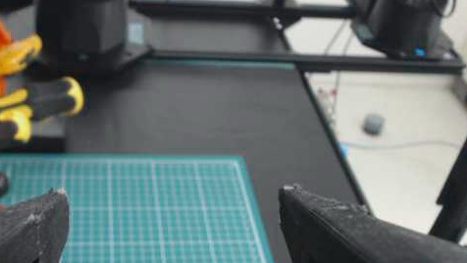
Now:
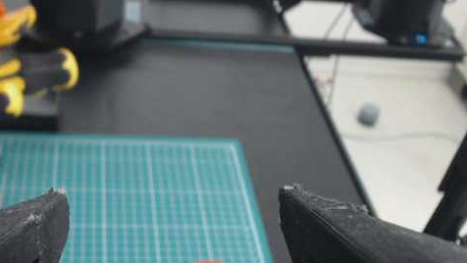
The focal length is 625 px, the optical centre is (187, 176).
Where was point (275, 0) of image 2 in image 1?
[275, 18]
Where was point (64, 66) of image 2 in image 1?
[69, 93]
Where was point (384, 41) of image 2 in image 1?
[383, 56]
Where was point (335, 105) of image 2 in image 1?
[338, 115]
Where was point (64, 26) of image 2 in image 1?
[69, 50]
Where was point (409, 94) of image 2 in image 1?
[414, 103]
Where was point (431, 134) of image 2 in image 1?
[436, 142]
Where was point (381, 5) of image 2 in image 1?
[379, 20]
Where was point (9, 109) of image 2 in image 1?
[17, 136]
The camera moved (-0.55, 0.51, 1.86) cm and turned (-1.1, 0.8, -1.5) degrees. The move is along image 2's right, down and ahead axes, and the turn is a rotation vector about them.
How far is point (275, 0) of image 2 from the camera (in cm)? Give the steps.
Match in image 1: (275, 18)
Lens distortion: small
With the camera's turn undone = (275, 18) rotated by (1.1, -0.8, 1.5) degrees = (271, 8)
Parallax in y = 8 - 0 = 8 px, too small to triangulate
Estimated depth ≈ 102.4 cm
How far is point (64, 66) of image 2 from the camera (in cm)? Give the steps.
Match in image 1: (69, 93)
Lens distortion: small
With the camera's turn undone = (69, 93) rotated by (1.1, -0.8, 1.5) degrees = (62, 77)
Parallax in y = 77 - 66 = 11 px
Pixels from centre = 77 - 176 = -99 px
Depth = (focal length × move down - pixels from centre × move ahead) / parallax = (625 × 0.51 - (-99) × 1.86) / 11 = (318.75 - (-184.14)) / 11 = 502.89 / 11 = 45.7 cm
